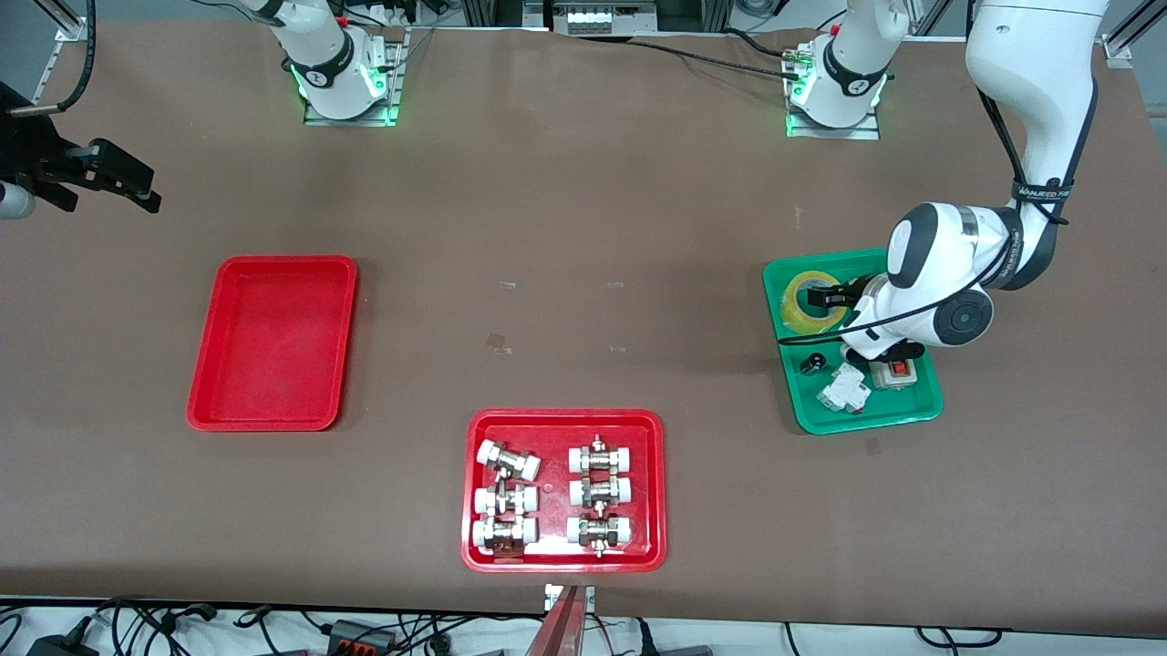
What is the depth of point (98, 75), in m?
1.311
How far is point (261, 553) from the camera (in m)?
0.991
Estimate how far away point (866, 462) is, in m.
1.035
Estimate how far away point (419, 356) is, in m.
1.101
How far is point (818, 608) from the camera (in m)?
0.961
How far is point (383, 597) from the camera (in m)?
0.964
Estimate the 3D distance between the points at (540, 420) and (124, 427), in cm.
74.2
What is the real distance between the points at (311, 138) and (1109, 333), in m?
1.621
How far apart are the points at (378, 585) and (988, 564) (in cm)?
100.6
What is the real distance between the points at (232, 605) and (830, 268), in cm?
120.4
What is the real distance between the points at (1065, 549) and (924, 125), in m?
0.850
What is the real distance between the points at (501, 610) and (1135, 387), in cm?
118.9
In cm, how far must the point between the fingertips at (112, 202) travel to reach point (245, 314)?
50.1
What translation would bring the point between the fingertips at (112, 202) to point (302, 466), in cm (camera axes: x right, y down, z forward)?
2.7, 37.7, 38.2
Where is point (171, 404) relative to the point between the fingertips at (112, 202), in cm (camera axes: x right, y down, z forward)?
-22.1, 27.5, 41.3
